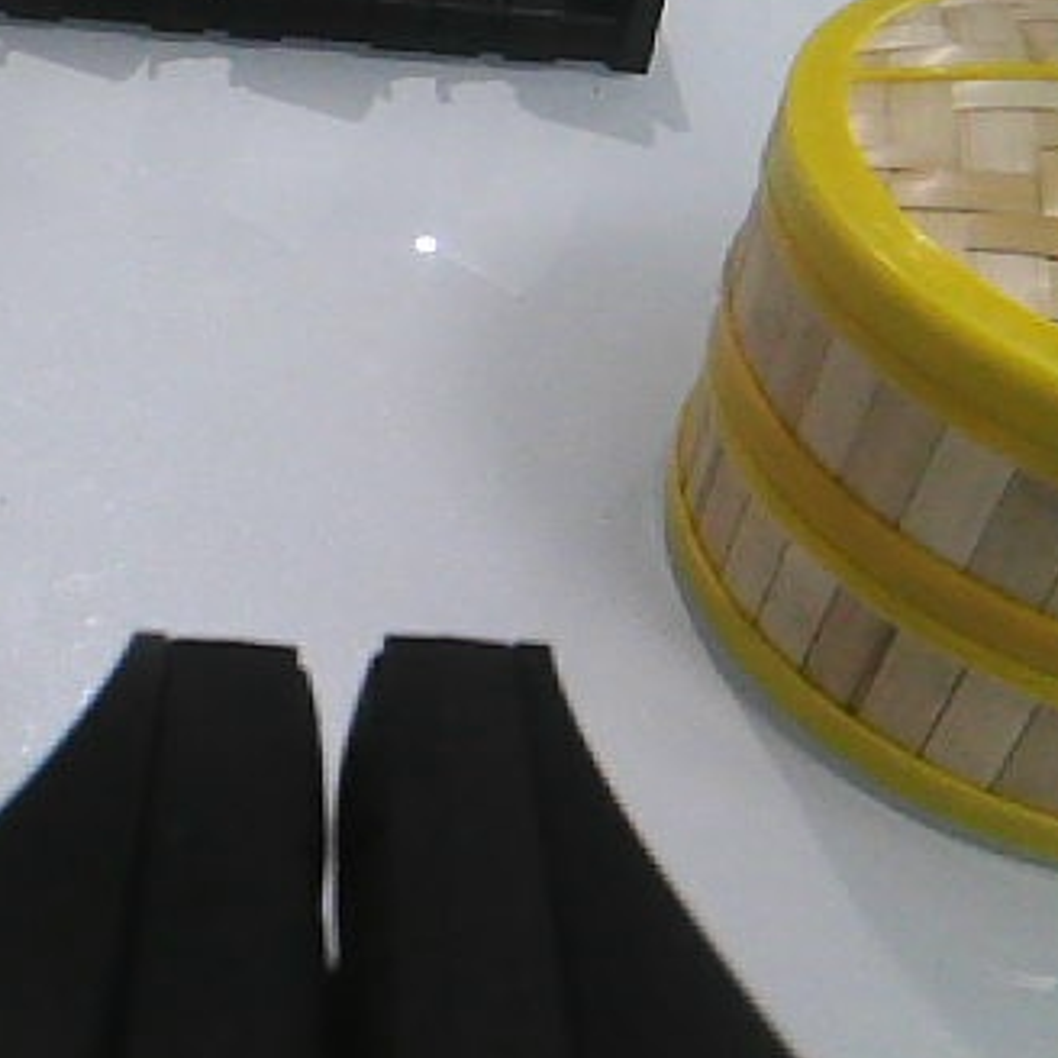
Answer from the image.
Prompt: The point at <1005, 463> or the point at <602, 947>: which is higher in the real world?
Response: the point at <602, 947>

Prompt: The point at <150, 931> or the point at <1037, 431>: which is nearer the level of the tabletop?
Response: the point at <1037, 431>

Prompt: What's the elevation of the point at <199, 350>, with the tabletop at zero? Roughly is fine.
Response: 0 mm

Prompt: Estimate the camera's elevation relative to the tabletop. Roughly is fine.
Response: 346 mm

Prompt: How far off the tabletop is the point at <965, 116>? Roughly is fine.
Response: 148 mm

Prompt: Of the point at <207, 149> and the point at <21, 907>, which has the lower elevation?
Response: the point at <207, 149>

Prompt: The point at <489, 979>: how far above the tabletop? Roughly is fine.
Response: 273 mm

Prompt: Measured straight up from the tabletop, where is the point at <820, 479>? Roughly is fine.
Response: 76 mm

